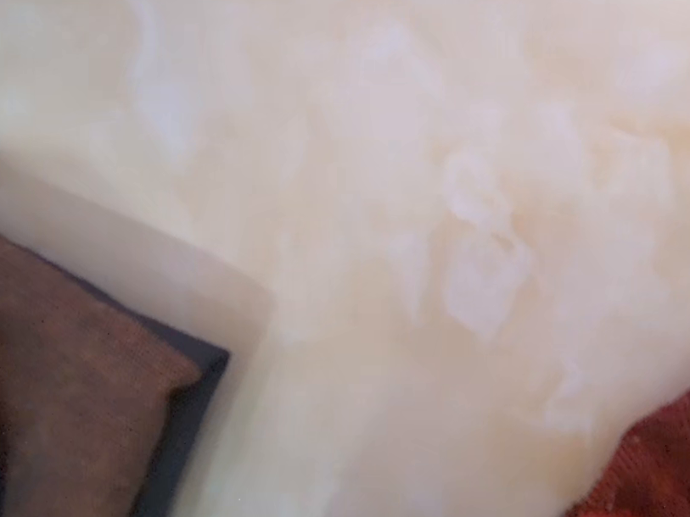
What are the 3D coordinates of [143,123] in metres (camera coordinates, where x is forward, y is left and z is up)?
(0.119, 0.034, 0.023)

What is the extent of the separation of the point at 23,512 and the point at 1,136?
0.065 meters

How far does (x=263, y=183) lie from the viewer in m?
0.111

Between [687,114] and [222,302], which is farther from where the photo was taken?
[222,302]

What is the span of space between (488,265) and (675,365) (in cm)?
3.6

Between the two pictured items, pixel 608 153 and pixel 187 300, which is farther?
pixel 187 300

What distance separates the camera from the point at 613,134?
9.0cm

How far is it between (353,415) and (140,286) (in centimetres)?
4.5

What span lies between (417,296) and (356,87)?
0.118ft

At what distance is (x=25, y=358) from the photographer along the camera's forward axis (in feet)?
0.340

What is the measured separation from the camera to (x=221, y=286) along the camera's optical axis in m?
0.114

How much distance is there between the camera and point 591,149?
0.298ft

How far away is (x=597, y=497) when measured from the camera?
85 millimetres

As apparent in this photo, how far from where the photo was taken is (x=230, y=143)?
11.4cm

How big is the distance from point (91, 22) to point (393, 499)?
98mm

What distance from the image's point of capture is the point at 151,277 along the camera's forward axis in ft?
0.389

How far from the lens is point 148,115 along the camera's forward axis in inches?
4.69

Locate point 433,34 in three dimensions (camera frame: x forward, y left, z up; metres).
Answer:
(0.101, -0.016, 0.036)

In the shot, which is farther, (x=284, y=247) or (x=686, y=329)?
(x=284, y=247)

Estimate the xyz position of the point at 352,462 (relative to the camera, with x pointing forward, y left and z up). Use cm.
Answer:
(10.5, -0.2, -3.5)
